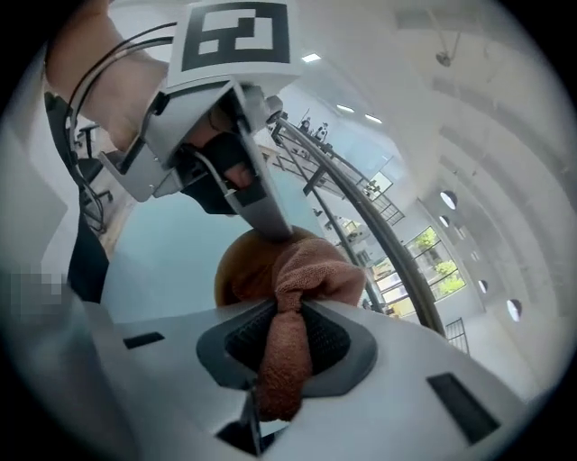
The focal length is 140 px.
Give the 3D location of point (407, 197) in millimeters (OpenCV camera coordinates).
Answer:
(4792, -1337, 4460)

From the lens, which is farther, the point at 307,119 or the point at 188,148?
the point at 307,119

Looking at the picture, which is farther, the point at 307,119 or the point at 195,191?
the point at 307,119

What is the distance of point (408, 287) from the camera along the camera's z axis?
420 millimetres

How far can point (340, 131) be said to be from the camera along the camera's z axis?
4.79m

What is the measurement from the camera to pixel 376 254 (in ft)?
21.61

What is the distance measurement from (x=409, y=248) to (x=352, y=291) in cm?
821.9

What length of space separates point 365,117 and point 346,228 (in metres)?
4.78

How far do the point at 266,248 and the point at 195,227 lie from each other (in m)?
0.38

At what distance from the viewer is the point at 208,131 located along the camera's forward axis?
6.1cm

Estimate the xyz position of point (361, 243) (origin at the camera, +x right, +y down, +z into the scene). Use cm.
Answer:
(403.9, 74.3, 706.1)

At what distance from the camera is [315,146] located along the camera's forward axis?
1058 mm

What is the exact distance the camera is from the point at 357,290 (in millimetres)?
108

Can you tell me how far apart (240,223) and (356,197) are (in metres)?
0.60

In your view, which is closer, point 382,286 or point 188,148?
point 188,148

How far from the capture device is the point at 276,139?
1841mm

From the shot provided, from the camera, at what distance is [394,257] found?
1.625ft
